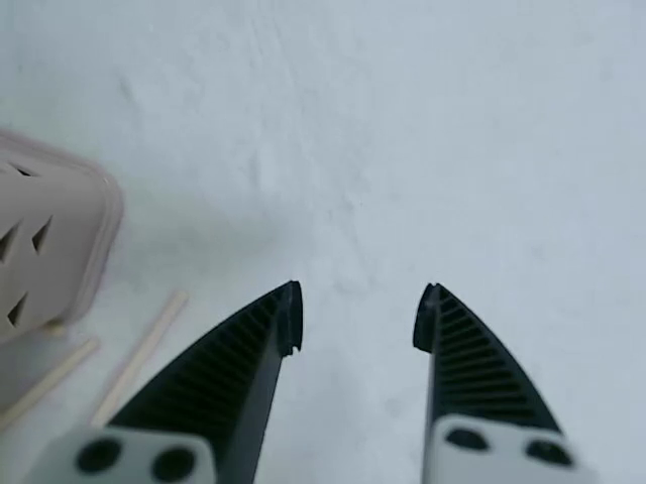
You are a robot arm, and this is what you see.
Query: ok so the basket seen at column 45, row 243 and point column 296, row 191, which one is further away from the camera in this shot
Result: point column 296, row 191
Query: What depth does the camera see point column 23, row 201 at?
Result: 0.139 m
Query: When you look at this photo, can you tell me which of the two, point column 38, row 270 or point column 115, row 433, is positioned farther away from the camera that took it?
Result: point column 38, row 270
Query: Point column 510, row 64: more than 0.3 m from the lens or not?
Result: nope
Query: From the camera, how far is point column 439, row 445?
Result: 0.076 m
